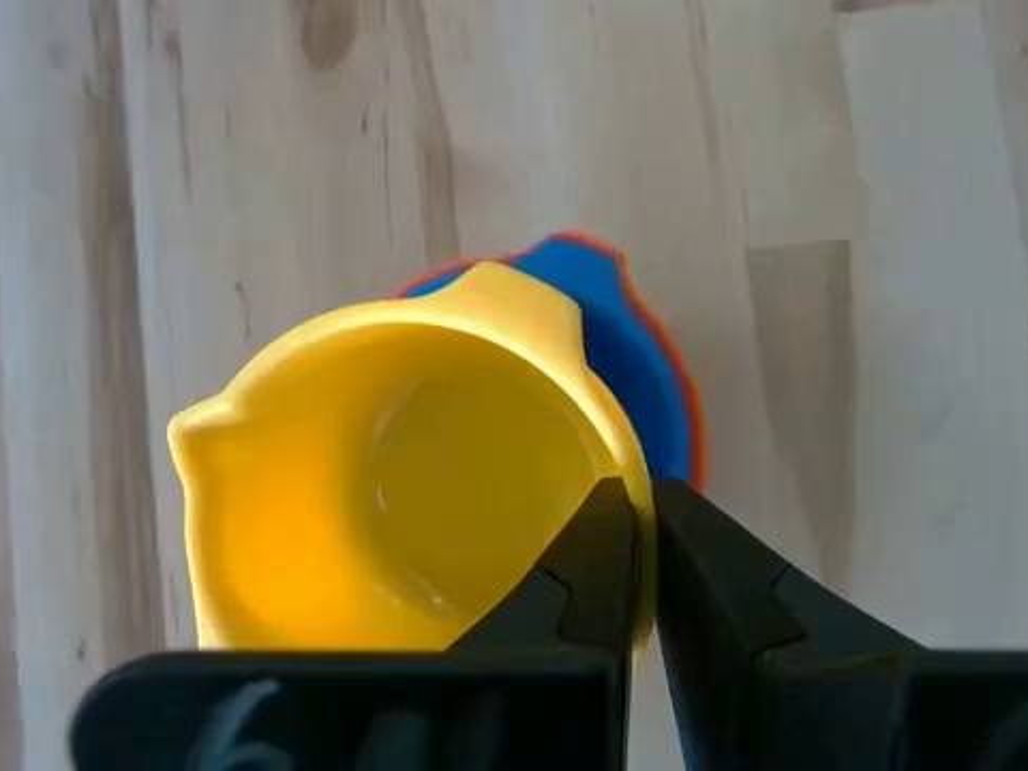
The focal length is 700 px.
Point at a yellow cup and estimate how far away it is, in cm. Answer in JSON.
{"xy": [395, 457], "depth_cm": 13.2}
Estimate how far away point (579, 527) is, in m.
0.085
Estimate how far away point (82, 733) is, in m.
0.036
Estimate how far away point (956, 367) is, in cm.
20.0
